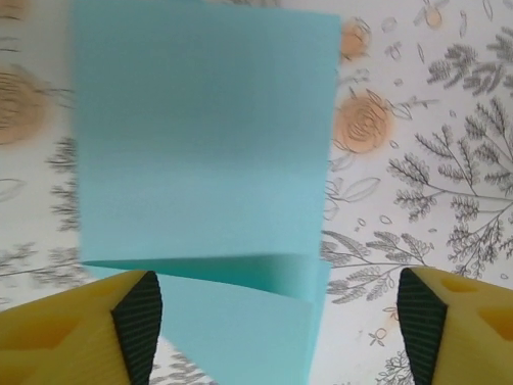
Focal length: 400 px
fingertips to the paper @ (243, 316): 1 cm left, then 7 cm down, then 5 cm forward
